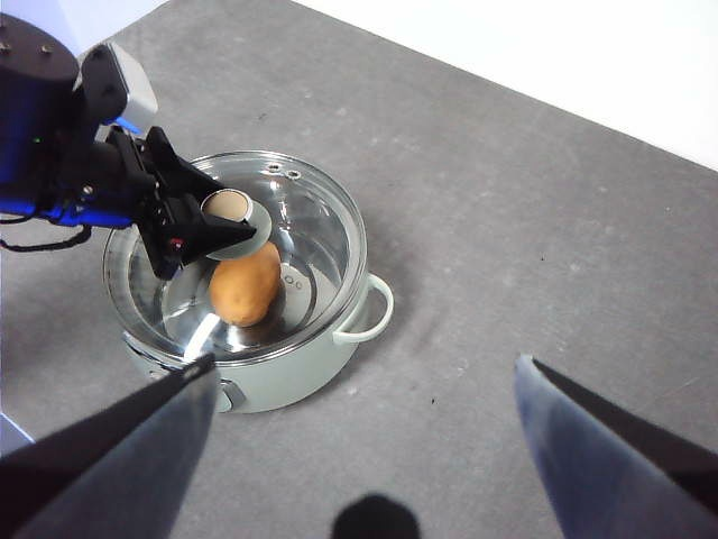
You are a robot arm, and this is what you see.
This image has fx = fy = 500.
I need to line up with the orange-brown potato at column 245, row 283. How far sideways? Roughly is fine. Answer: About 5 in left, I think.
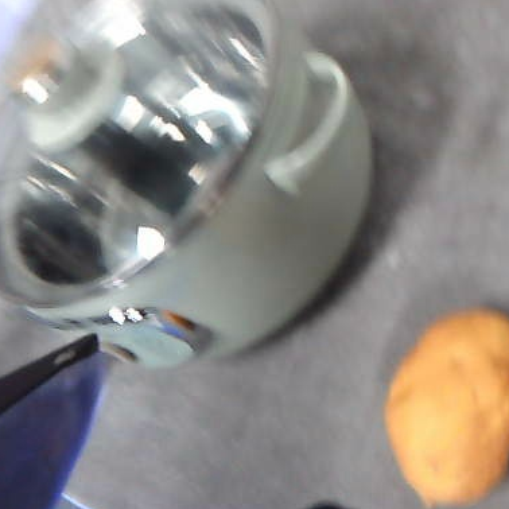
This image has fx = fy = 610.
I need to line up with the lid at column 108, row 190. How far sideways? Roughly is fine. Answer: About 6 in left, I think.
